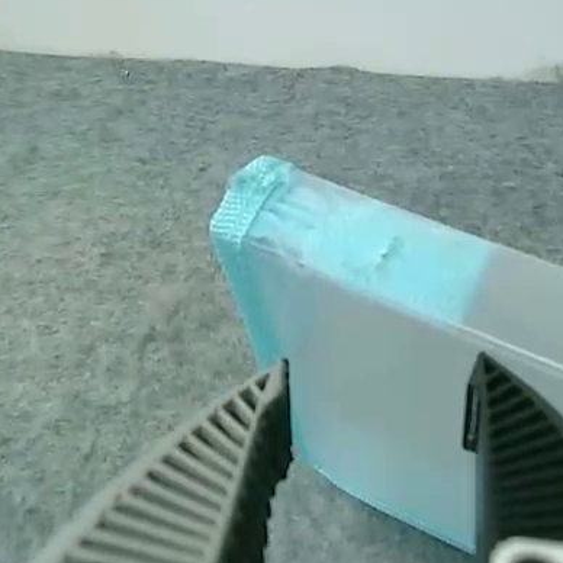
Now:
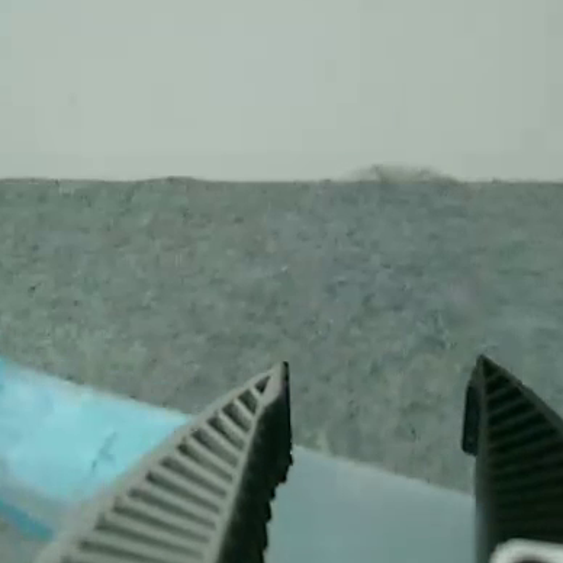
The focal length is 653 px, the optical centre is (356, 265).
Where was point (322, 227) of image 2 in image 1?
[491, 128]
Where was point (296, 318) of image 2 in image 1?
[460, 222]
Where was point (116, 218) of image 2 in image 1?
[280, 105]
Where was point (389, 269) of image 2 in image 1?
out of view
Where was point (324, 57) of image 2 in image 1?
out of view
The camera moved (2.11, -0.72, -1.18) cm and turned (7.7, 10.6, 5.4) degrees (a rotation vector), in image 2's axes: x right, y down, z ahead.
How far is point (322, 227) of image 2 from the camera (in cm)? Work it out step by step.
In image 1: (491, 128)
Lens distortion: small
With the camera's turn undone = (491, 128) rotated by (-7.7, -10.6, -5.4) degrees = (358, 213)
Disparity in x = 358 - 322 = 36 px
Pixels from centre = 358 - 356 = 2 px
Depth = (focal length * move right - pixels from centre * move ahead) / disparity = (653 * 2.11 - 2 * (-1.18)) / 36 = (1377.83 - (-2.36)) / 36 = 1380.19 / 36 = 38.3 cm
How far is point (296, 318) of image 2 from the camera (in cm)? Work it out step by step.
In image 1: (460, 222)
Lens distortion: small
With the camera's turn undone = (460, 222) rotated by (-7.7, -10.6, -5.4) degrees = (338, 306)
Disparity in x = 338 - 296 = 42 px
Pixels from centre = 338 - 356 = -18 px
Depth = (focal length * move right - pixels from centre * move ahead) / disparity = (653 * 2.11 - (-18) * (-1.18)) / 42 = (1377.83 - 21.24) / 42 = 1356.59 / 42 = 32.3 cm
